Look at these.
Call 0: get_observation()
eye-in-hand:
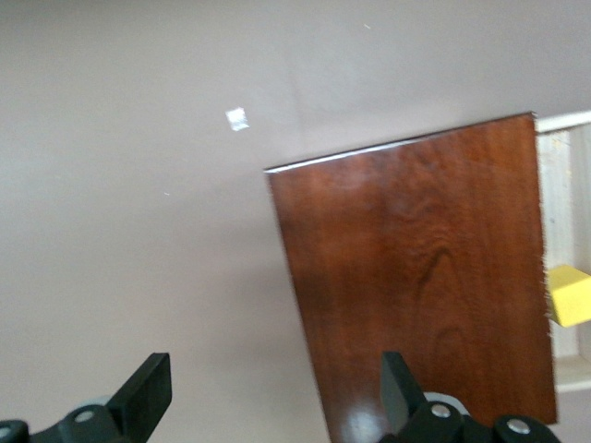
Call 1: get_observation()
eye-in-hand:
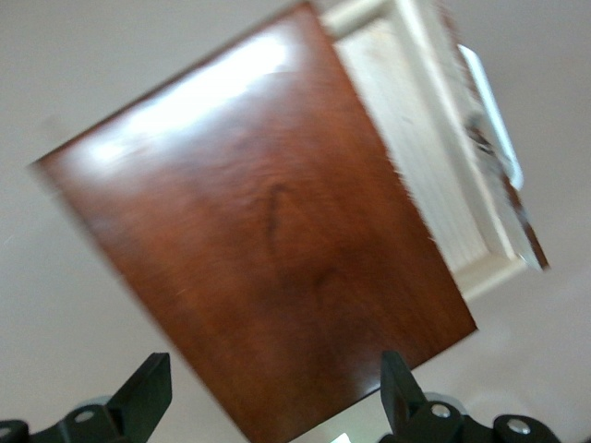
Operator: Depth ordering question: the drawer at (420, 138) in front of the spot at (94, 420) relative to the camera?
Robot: no
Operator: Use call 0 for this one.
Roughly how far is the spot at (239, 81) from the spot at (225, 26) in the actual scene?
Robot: 7.9cm
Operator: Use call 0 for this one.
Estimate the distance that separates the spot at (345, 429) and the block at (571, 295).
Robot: That's roughly 30.1cm.
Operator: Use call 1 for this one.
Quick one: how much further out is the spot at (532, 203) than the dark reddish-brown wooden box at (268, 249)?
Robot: It's 24.6cm farther away.
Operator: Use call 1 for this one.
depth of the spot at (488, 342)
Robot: 60.5cm from the camera.
